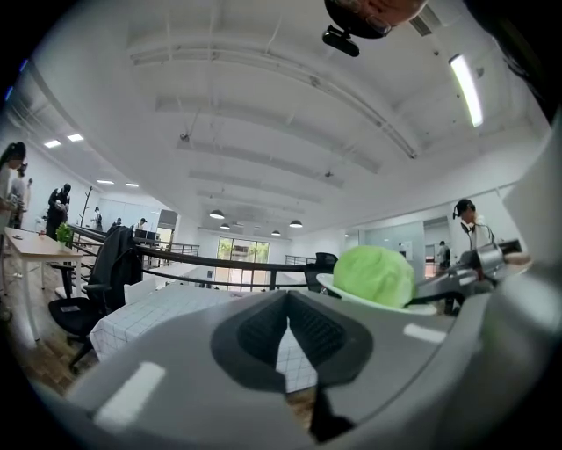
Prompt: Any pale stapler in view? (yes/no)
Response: No.

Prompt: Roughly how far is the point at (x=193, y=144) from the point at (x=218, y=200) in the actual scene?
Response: 307 cm.

